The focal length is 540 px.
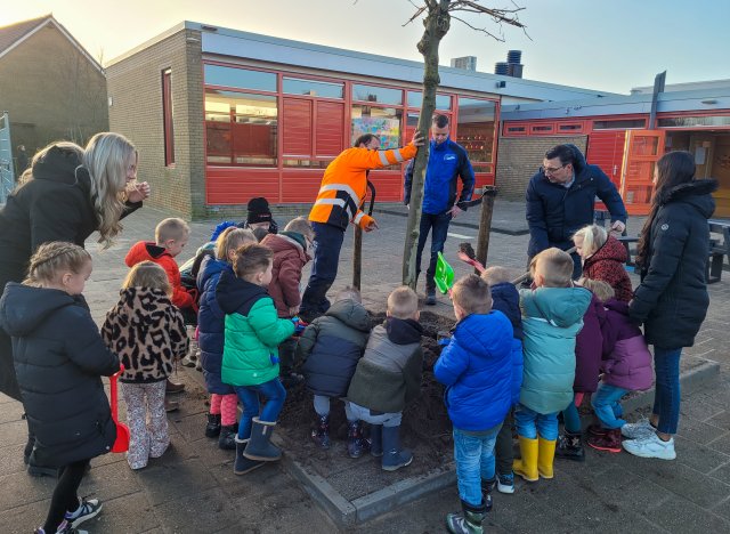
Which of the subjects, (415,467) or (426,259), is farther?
(426,259)

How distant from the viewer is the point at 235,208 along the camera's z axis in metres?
14.5

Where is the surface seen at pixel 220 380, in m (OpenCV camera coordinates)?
(-0.90, 0.71, 3.34)

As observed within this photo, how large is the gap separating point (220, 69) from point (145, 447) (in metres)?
12.5

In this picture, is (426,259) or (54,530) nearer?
(54,530)

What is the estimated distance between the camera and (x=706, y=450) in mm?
3592

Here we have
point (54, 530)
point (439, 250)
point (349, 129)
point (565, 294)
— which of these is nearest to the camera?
point (54, 530)

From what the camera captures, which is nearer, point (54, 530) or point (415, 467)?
point (54, 530)

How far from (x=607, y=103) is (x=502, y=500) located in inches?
703

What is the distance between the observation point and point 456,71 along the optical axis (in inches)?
744

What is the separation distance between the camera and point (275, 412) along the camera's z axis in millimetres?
3174

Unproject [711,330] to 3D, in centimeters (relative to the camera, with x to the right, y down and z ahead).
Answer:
(400, 73, 620)

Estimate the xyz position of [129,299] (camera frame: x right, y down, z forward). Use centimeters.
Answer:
(-136, 19, 310)

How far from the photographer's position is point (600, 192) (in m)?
4.68

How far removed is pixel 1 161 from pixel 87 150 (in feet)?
54.5

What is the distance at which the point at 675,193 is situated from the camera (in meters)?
3.27

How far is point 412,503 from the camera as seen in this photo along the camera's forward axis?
2957 mm

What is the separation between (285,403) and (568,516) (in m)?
1.91

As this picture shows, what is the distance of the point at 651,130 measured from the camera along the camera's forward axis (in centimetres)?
1641

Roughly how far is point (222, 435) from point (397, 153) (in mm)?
2503

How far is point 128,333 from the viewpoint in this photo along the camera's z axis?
311 cm

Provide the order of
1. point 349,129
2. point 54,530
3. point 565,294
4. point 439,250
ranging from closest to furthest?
point 54,530
point 565,294
point 439,250
point 349,129

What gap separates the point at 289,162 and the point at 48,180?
1276 cm
